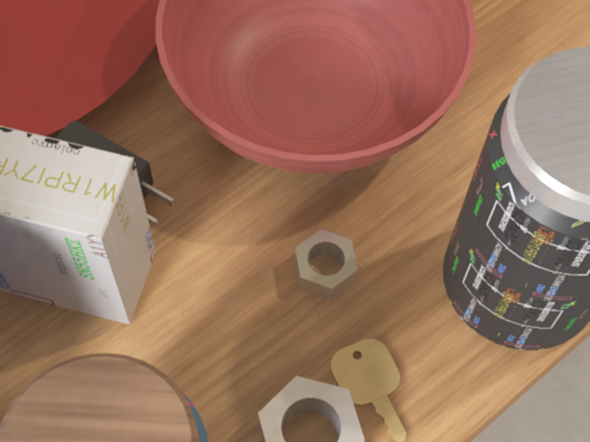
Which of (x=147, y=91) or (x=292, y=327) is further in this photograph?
(x=147, y=91)

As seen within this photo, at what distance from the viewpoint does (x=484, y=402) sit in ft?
1.434

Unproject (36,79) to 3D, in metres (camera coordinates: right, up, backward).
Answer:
(-0.127, 0.070, -0.500)

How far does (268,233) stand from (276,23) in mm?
118

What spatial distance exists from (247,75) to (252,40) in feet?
0.069

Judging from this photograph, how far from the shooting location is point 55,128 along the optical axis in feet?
1.558

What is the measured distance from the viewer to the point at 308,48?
51.6cm

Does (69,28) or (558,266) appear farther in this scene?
(69,28)

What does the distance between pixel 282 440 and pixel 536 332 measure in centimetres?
11.5

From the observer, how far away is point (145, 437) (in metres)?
0.313

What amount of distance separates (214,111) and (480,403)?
0.182 meters

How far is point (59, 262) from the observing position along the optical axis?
40.5 centimetres

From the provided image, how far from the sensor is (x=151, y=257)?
1.509 feet

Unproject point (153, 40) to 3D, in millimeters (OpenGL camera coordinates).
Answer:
(-70, 89, -500)

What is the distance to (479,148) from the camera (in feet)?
1.627

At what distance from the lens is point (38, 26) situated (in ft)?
1.704

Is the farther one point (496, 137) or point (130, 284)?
point (130, 284)
